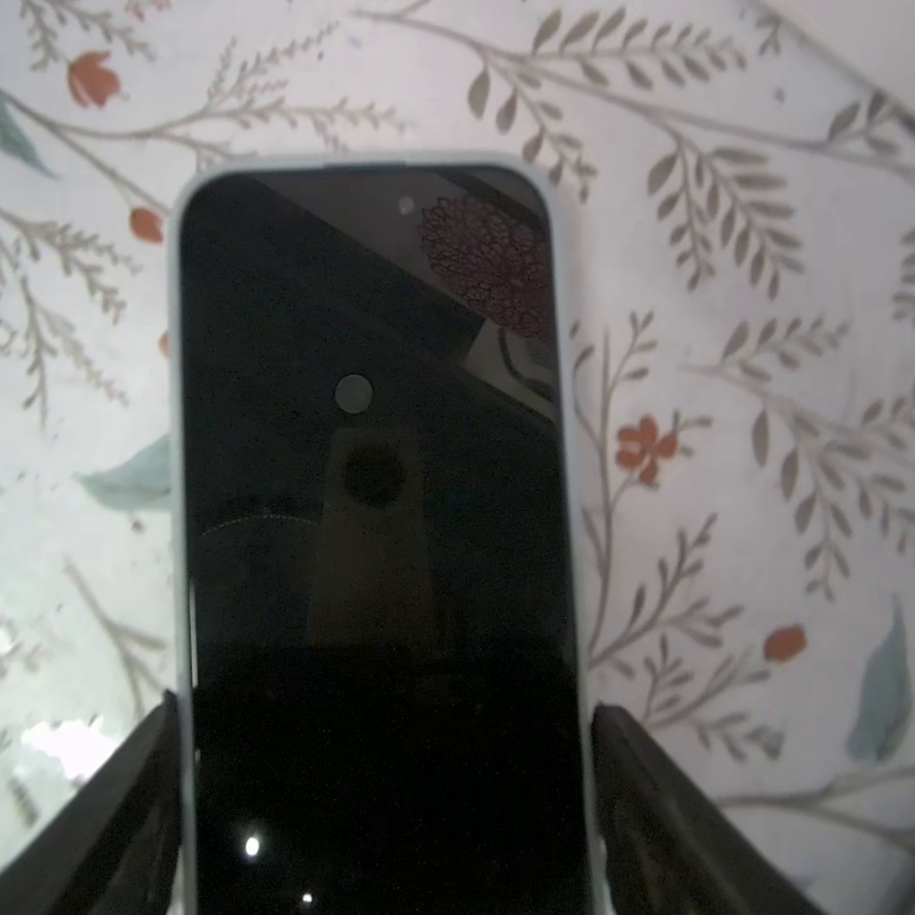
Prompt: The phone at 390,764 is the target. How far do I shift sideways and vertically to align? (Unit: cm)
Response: left: 0.1cm, down: 0.4cm

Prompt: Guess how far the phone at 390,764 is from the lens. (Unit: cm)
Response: 9.6cm

